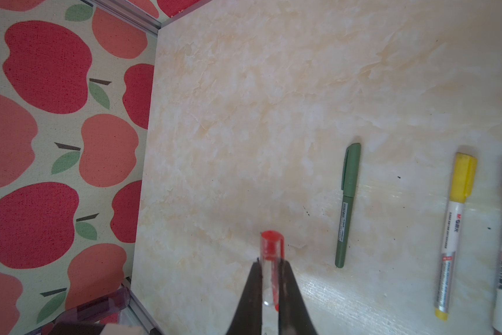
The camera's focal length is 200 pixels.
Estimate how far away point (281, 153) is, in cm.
29.5
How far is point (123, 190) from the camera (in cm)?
58.4
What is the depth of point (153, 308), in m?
0.485
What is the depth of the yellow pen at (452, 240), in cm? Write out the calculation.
True size ~ 14.0 cm
Edges: (439, 318), (467, 154)
Size in pixels = sqrt((467 - 439)**2 + (318 - 154)**2) = 166 px
Depth = focal length * true size / size in pixels = 200 * 14.0 / 166 = 16.9 cm
